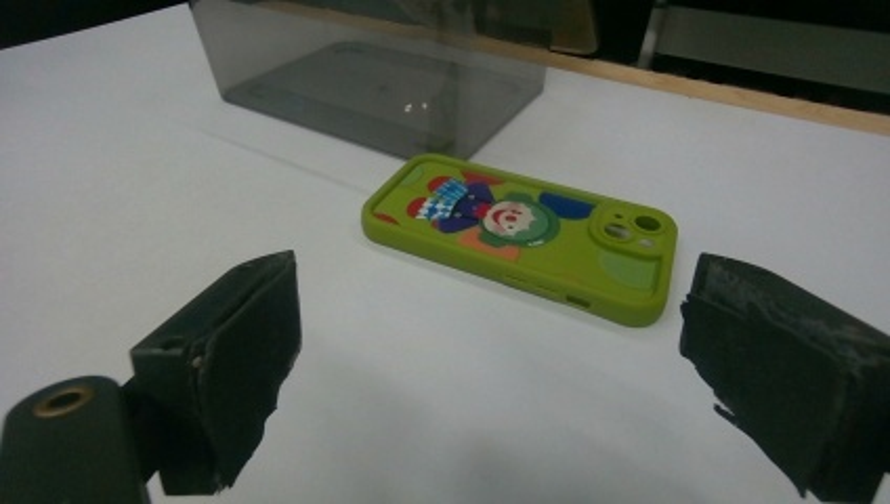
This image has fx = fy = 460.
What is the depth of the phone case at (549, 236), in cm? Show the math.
True size ≈ 14.9 cm
Edge pixels: (387, 182), (670, 277)
Size in pixels = √((670 − 387)² + (277 − 182)²) = 299 px
Distance = focal length × true size ÷ size in pixels = 460 × 14.9 ÷ 299 = 22.9 cm
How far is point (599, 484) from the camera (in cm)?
14.9
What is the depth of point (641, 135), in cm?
32.2
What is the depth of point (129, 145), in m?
0.31
